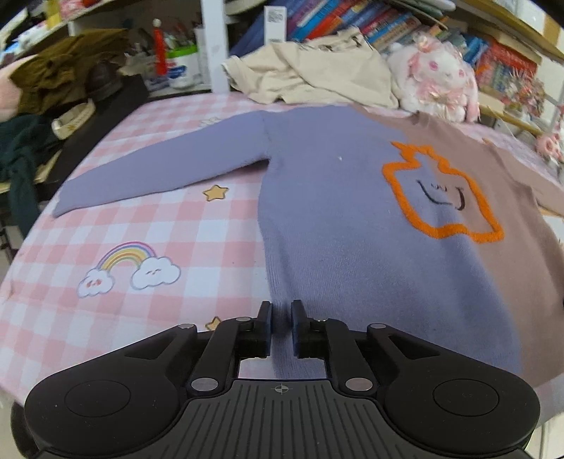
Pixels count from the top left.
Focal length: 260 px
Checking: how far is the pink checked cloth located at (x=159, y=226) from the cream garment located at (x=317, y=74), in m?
Approximately 0.400 m.
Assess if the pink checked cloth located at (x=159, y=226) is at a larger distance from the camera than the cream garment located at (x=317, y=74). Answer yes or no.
No.
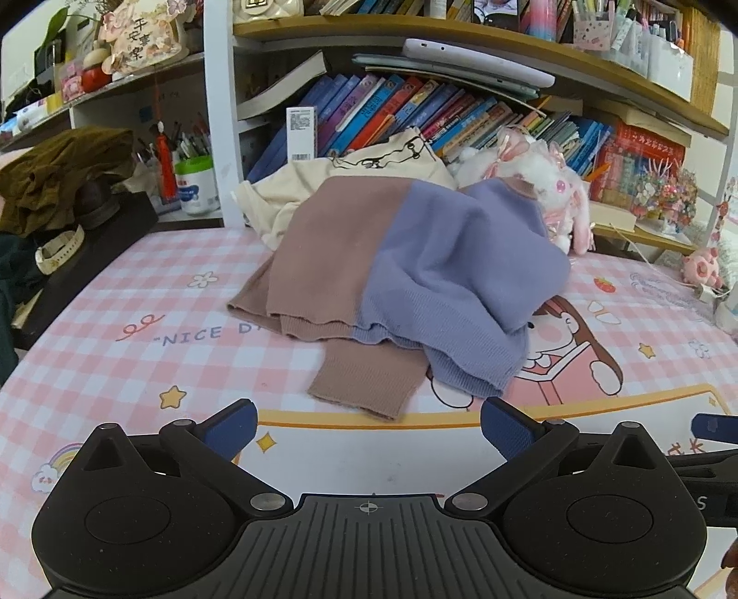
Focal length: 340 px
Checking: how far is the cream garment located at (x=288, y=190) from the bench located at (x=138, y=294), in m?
Approximately 0.250 m.
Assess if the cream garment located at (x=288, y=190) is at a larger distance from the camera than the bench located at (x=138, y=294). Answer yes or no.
Yes.
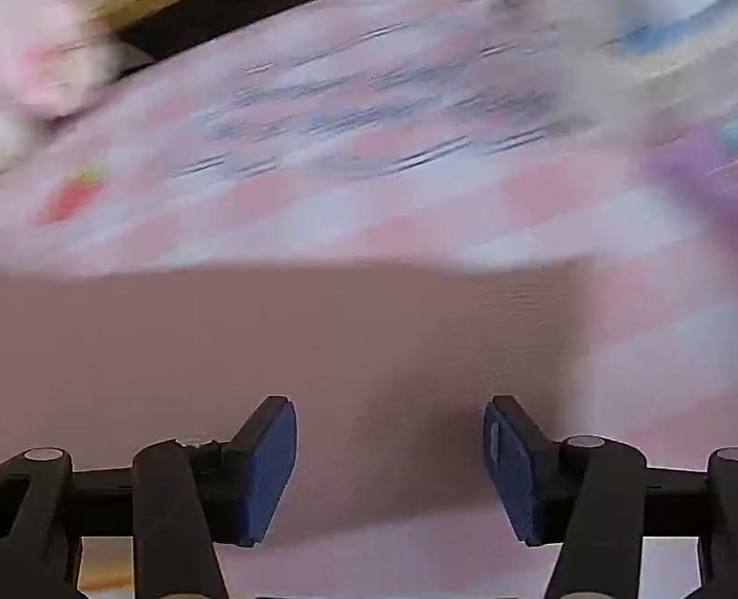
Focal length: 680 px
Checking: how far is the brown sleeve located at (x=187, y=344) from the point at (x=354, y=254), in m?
Approximately 0.065 m.
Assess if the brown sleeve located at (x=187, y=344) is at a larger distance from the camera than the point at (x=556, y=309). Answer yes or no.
Yes.
